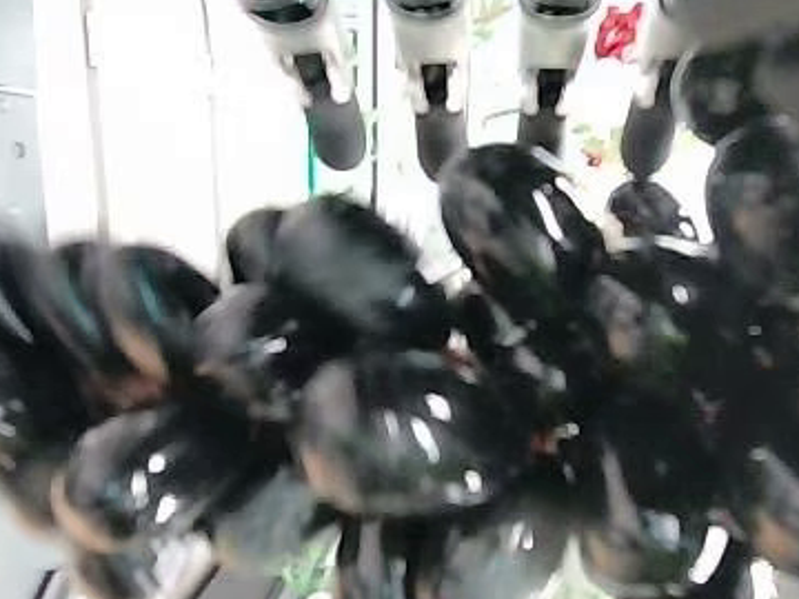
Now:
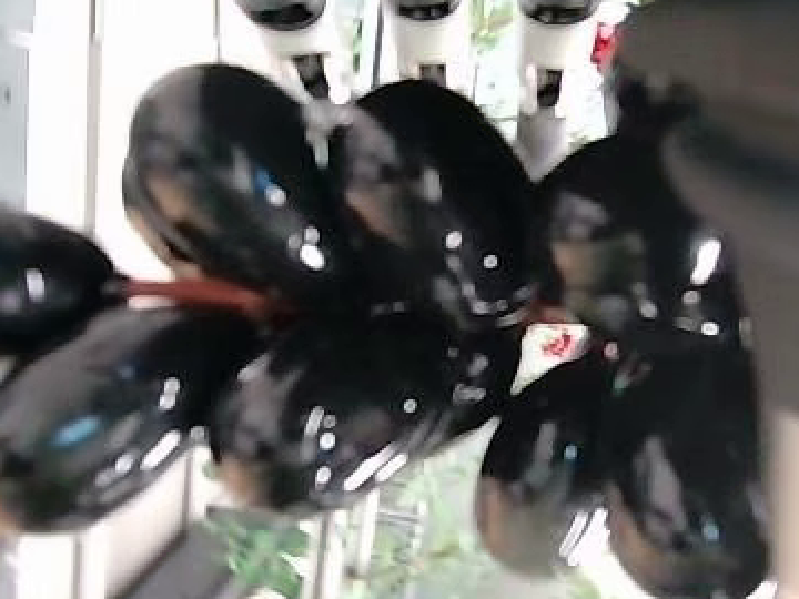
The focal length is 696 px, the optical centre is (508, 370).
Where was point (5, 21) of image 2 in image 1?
[7, 69]
